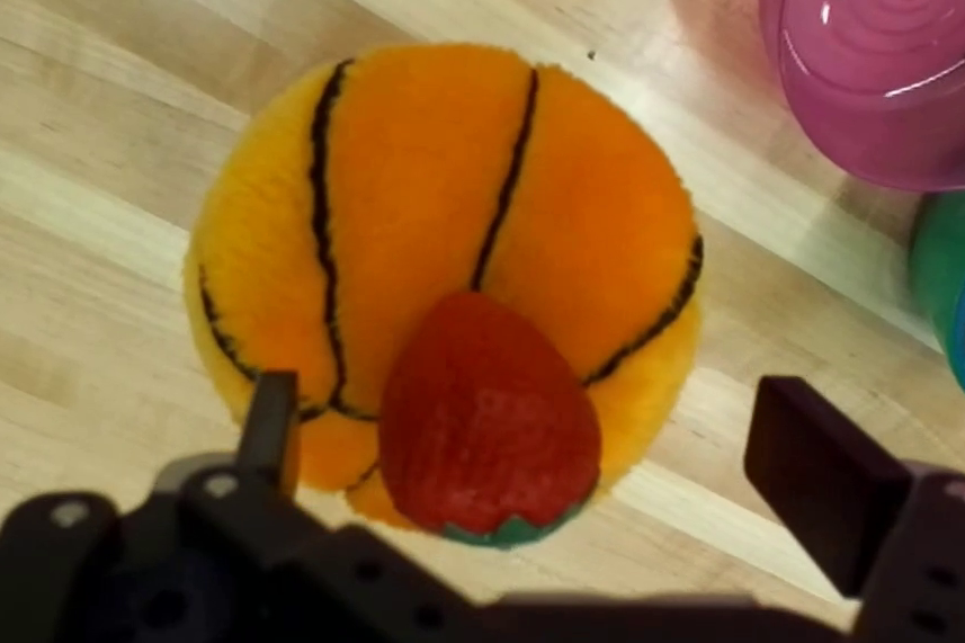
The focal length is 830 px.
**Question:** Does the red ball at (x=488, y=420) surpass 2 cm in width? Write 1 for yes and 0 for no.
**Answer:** 1

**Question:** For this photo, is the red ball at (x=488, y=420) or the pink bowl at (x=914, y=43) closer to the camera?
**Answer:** That would be the red ball.

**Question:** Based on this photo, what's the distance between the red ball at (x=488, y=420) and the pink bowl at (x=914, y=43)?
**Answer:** approx 0.231 m

